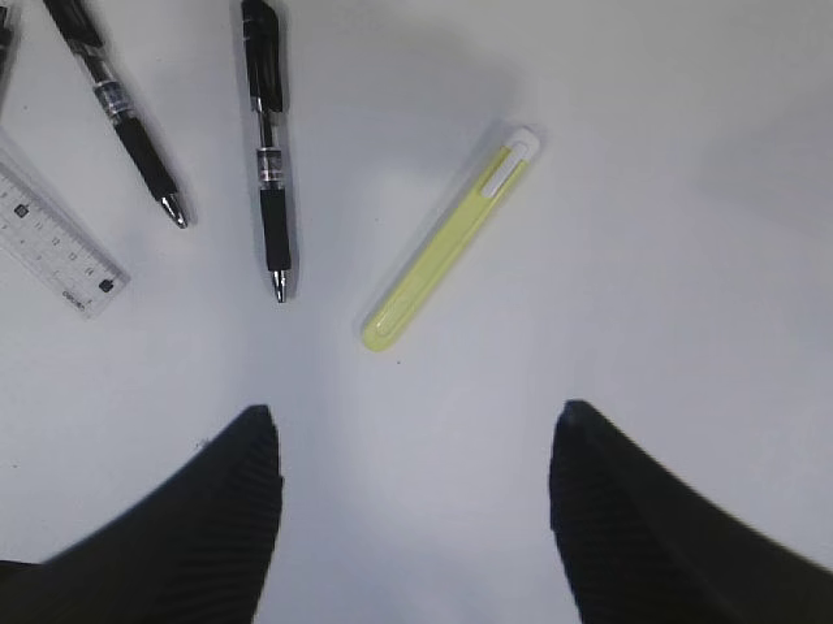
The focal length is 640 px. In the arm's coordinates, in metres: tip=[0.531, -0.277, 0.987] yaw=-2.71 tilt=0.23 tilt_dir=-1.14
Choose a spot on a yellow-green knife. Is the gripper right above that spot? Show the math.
Yellow-green knife: at (450, 241)
Going straight down, the gripper lands at: (405, 260)
Offset right in the image: about 0.022 m
Offset up in the image: about 0.011 m
Image right, in the arm's axes = (cos(yaw), sin(yaw)) = (cos(-2.71), sin(-2.71)) = (-0.908, -0.418)
Image up, in the arm's axes = (-sin(yaw), cos(yaw)) = (0.418, -0.908)
Move = offset right * image right + offset up * image up = 0.022 * (-0.908, -0.418) + 0.011 * (0.418, -0.908) = (-0.015, -0.019) m
New position = tip + move = (0.531, -0.277) + (-0.015, -0.019) = (0.516, -0.296) m
Length of the move = sqrt((-0.015)^2 + (-0.019)^2) = 0.024 m
Lined up (within 0.02 m)? 0.024 >= 0.02, so no
